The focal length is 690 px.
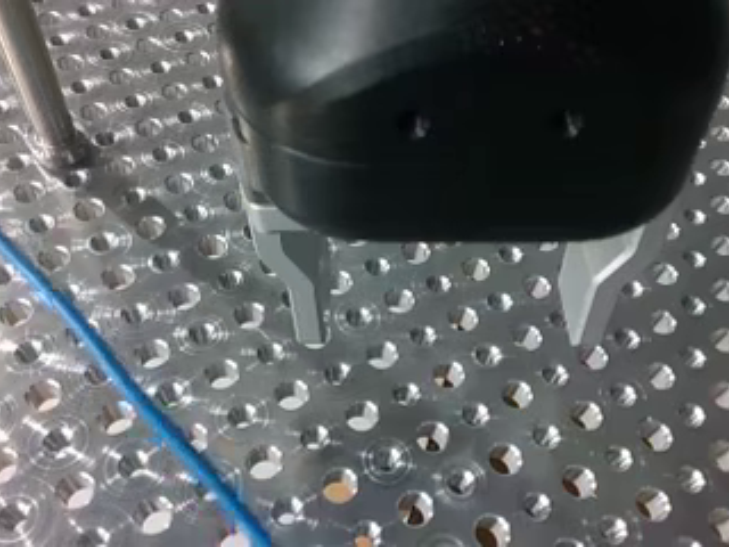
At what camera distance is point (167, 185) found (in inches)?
9.11

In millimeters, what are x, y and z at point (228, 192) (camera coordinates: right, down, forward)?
(-44, -26, 231)

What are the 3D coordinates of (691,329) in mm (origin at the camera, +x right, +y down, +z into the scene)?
(103, 17, 213)

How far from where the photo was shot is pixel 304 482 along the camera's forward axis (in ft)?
0.576

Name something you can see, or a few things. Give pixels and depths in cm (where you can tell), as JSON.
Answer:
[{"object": "upright post", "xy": [30, 78], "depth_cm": 20.7}, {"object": "cable", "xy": [78, 331]}]

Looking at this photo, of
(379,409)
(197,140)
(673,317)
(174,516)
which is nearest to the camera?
(174,516)

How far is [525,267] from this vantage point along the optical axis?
22.2 centimetres

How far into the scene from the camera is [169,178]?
0.233 meters

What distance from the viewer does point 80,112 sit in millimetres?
246

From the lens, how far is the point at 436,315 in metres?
0.208

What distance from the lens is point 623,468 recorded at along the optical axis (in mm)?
184

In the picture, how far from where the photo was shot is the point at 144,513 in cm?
16.8

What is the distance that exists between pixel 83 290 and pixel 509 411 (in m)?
0.127

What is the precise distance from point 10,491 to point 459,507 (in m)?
0.109

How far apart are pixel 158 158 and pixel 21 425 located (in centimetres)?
9.9

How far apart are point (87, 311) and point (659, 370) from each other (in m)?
0.167

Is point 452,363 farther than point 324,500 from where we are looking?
Yes

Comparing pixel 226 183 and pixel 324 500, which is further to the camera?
pixel 226 183
